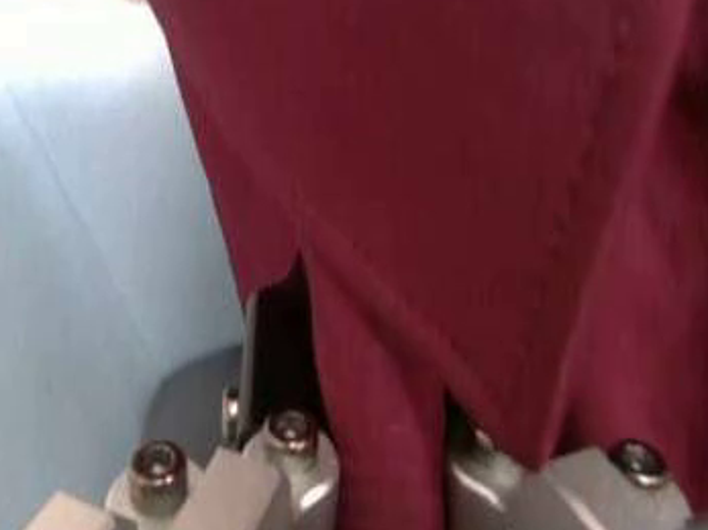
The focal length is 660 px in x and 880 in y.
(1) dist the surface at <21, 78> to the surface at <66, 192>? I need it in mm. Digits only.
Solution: 84
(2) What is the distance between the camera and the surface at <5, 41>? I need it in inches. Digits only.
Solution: 19.2
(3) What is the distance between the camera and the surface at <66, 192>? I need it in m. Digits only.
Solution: 0.550
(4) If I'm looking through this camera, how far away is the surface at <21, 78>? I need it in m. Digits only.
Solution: 0.496
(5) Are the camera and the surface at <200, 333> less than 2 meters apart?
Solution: yep
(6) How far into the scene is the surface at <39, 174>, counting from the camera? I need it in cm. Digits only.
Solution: 52.5
